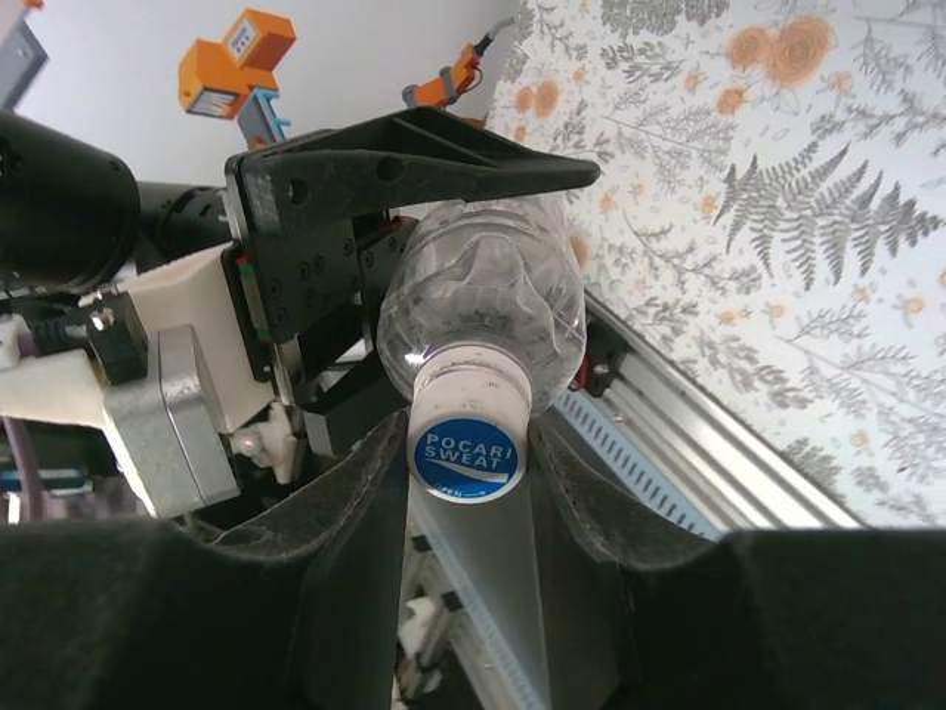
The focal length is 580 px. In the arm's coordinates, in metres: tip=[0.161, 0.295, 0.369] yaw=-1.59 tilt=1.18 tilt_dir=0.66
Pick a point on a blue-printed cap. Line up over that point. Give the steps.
Blue-printed cap: at (466, 441)
Going straight down, the gripper lands: right of the picture
Offset right in the picture ≈ 0.015 m, ignoring height (the point only appears left of the landing spot because of the viewpoint)
Offset up in the picture ≈ 0.000 m
Picture right, in the arm's axes = (cos(yaw), sin(yaw)) = (cos(-1.59), sin(-1.59)) = (-0.019, -1.000)
Picture up, in the arm's axes = (-sin(yaw), cos(yaw)) = (1.000, -0.019)
Move = offset right × picture right + offset up × picture up = 0.015 × (-0.019, -1.000) + 0.000 × (1.000, -0.019) = (0.000, -0.015) m
New position = tip + move = (0.161, 0.295) + (0.000, -0.015) = (0.161, 0.280) m
Length of the move = √(0.000² + (-0.015)²) = 0.015 m
Lined up already (within 0.02 m)? 0.015 < 0.02, so yes
